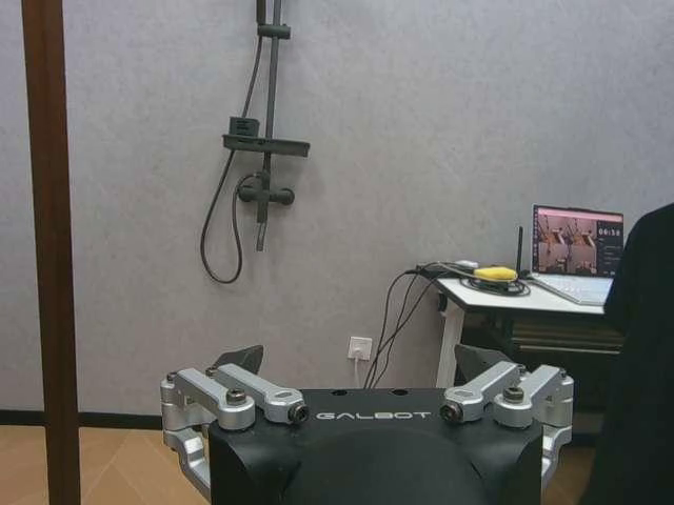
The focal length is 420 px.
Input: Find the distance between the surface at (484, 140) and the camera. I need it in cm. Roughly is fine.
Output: The distance from the camera to the surface at (484, 140) is 149 centimetres.
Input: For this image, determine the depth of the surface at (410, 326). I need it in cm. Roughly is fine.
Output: From the viewpoint of this photo, the surface at (410, 326) is 159 centimetres away.
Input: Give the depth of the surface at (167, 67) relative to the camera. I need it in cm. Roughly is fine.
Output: The surface at (167, 67) has a depth from the camera of 136 centimetres.
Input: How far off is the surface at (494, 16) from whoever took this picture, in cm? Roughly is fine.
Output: From the lens, the surface at (494, 16) is about 141 centimetres away.
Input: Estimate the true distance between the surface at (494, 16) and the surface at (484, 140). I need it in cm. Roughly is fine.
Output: The 3D distance between the surface at (494, 16) and the surface at (484, 140) comes to 41 centimetres.
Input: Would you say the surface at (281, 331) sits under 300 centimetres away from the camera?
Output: yes
